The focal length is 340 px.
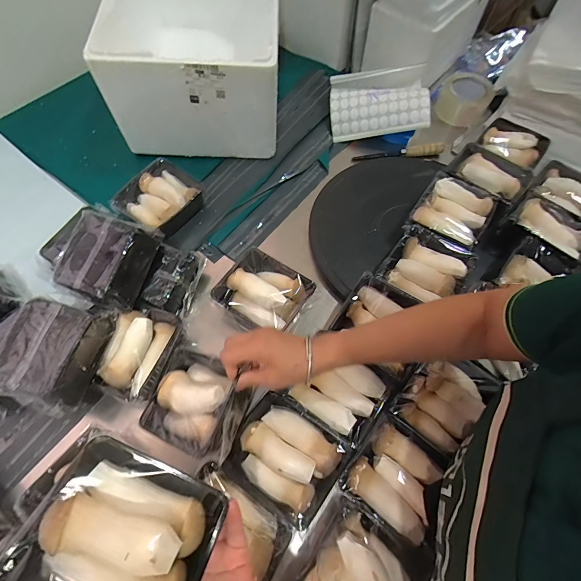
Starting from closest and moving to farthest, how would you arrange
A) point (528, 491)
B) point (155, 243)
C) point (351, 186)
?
point (528, 491) < point (155, 243) < point (351, 186)

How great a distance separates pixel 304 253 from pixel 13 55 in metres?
0.815

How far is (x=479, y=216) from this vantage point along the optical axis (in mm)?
628

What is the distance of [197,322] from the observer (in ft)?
1.978

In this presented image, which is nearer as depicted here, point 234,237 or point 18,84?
point 234,237

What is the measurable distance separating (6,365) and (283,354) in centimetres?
36.8

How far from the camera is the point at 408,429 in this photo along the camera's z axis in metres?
0.472

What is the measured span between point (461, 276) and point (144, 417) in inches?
21.25

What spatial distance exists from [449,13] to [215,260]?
64.8cm

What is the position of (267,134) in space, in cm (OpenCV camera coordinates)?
(-4.7, -32.1, 69.8)

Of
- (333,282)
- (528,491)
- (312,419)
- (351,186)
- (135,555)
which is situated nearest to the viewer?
(528,491)

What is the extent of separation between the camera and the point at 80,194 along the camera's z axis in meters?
0.725

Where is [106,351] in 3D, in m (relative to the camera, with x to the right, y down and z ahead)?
(-0.280, 0.092, 0.516)

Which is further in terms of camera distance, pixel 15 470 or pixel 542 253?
pixel 542 253

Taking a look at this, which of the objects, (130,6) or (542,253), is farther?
(130,6)

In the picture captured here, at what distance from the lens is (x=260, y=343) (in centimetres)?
40.6

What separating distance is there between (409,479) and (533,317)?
27.5 centimetres

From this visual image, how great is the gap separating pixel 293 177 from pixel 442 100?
394 mm

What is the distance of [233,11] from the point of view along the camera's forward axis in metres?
0.830

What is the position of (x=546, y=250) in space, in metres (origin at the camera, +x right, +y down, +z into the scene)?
(0.436, -0.069, 0.579)

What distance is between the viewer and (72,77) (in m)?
0.821

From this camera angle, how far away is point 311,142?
787mm

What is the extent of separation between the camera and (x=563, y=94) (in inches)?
26.79
